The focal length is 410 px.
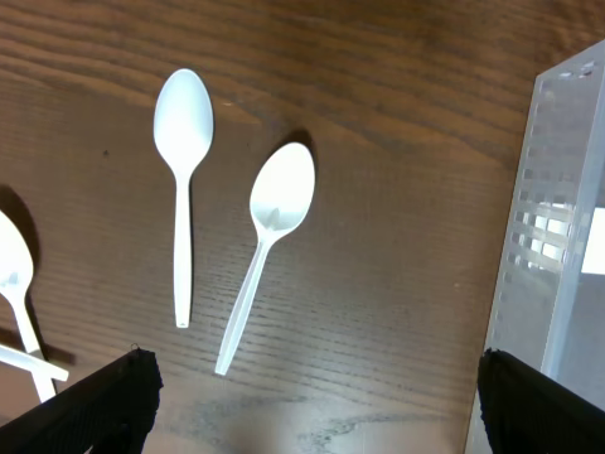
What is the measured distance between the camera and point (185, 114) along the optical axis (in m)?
0.257

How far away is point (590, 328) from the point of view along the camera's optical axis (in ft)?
0.922

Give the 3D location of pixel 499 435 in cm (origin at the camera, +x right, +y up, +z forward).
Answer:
(4.1, -4.4, 8.4)

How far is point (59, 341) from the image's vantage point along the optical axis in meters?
0.287

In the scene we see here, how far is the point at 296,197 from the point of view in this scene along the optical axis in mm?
261

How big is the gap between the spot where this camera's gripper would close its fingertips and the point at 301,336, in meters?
0.195

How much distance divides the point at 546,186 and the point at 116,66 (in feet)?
0.879

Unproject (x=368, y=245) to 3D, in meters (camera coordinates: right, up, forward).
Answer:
(0.045, -0.012, 0.276)

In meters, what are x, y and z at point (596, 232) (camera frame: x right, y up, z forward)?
(0.201, -0.004, 0.272)

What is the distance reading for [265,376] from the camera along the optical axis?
0.291m

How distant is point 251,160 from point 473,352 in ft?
0.673

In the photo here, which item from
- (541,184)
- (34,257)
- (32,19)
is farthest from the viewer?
(34,257)

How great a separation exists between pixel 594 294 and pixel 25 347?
15.58 inches

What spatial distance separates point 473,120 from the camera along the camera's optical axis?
263 millimetres

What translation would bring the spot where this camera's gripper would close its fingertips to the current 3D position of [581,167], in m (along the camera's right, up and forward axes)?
(0.131, 0.062, 0.094)

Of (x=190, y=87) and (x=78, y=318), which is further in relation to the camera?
(x=78, y=318)

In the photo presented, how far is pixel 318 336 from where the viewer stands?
28.6 centimetres

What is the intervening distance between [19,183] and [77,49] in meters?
0.094

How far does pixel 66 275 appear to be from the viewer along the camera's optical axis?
280mm

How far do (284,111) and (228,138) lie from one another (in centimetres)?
4.0

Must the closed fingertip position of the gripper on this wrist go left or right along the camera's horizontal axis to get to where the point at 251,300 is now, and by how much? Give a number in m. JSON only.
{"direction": "left", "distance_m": 0.037}

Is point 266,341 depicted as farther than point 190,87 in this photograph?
Yes

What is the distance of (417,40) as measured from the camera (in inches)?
10.06

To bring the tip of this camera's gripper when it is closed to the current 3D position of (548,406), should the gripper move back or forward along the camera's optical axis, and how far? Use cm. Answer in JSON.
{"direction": "back", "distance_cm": 2.9}

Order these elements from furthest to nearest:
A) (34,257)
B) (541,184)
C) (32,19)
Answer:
(34,257)
(32,19)
(541,184)

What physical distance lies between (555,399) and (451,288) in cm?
22.3
